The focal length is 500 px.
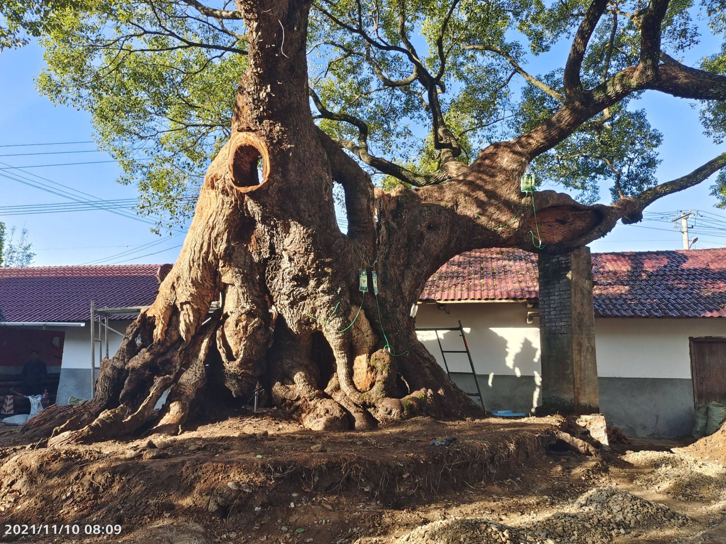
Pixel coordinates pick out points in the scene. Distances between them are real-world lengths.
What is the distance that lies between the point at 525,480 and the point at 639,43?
9.41 m

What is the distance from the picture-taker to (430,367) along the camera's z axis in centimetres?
774

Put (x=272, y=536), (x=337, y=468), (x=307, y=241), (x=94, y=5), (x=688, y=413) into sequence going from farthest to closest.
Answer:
(x=688, y=413) → (x=94, y=5) → (x=307, y=241) → (x=337, y=468) → (x=272, y=536)

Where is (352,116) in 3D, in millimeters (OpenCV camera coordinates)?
(-243, -3574, 11543)

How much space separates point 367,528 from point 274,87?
4.60 m

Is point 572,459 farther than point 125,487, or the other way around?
point 572,459

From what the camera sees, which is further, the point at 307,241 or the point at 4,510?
the point at 307,241

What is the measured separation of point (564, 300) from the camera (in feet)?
30.7

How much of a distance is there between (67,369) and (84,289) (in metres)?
3.56

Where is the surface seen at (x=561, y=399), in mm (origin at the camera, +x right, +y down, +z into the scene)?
(3592, 2305, 9137)

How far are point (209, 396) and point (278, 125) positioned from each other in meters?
4.17

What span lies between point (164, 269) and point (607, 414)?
33.3 ft

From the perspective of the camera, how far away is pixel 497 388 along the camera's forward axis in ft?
40.1

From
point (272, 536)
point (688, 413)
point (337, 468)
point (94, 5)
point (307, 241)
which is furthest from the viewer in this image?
point (688, 413)

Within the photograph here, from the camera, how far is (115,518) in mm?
4345

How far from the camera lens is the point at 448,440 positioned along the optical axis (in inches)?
225

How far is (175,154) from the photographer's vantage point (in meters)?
11.6

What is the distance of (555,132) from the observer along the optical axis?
28.5ft

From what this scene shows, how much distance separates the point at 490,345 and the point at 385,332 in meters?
5.71

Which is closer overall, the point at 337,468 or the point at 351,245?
the point at 337,468

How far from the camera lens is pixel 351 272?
7.10m

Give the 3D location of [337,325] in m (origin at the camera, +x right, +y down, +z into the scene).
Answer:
(-0.35, 0.74, 7.02)

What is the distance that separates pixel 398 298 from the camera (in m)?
7.96
